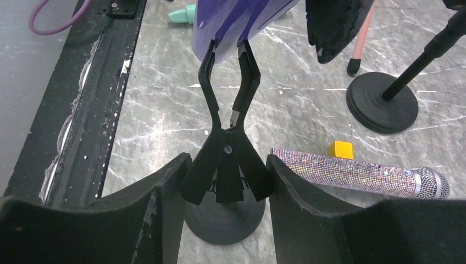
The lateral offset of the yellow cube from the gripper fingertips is 149 mm right.
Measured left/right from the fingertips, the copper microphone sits 160 mm right.
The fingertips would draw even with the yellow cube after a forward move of 112 mm.
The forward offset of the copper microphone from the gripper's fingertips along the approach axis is 73 mm.
